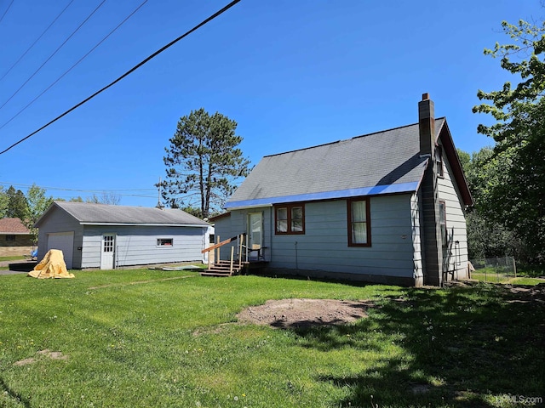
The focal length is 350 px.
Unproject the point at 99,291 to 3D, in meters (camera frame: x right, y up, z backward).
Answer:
(-5.68, -2.86, -11.59)

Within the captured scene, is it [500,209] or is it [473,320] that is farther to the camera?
[500,209]

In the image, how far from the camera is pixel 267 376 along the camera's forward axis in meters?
4.50

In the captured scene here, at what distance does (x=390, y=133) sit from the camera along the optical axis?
1644 centimetres

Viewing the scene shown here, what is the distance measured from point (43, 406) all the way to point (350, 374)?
11.5ft

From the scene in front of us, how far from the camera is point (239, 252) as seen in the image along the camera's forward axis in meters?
17.2

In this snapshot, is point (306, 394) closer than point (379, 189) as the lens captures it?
Yes

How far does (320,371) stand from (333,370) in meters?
0.17

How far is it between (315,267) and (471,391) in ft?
37.4

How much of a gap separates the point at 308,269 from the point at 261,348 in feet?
33.4

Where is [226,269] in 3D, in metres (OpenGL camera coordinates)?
(-2.19, -3.07, -16.64)

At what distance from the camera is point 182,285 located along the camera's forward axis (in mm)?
13031

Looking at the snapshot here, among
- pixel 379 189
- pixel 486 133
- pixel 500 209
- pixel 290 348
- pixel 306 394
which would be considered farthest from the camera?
pixel 486 133

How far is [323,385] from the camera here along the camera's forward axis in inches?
166

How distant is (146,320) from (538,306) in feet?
28.7

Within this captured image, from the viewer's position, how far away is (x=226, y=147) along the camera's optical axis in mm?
41062

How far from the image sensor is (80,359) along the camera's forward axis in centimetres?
519

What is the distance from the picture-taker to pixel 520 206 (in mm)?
8883

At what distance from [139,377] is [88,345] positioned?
6.34ft

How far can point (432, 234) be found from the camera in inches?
514

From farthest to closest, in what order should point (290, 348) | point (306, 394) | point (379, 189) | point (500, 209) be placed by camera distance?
point (379, 189), point (500, 209), point (290, 348), point (306, 394)

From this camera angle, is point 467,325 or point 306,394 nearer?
point 306,394

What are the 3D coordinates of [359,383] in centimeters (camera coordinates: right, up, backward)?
(104, -215, -422)
